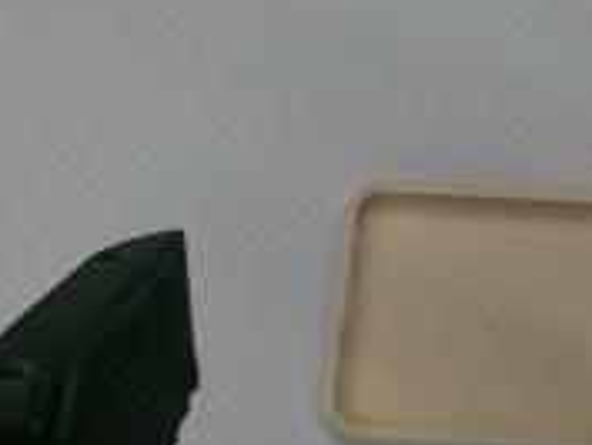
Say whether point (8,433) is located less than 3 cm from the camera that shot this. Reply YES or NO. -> NO
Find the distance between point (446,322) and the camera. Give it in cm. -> The depth is 22.1 cm.
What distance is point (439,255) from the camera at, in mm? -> The camera is 229 mm from point (439,255).
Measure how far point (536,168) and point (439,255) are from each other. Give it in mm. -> I'd say 44 mm.
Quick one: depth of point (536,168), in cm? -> Looks like 23.3 cm.
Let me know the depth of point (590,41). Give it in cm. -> Point (590,41) sits about 24.5 cm away.
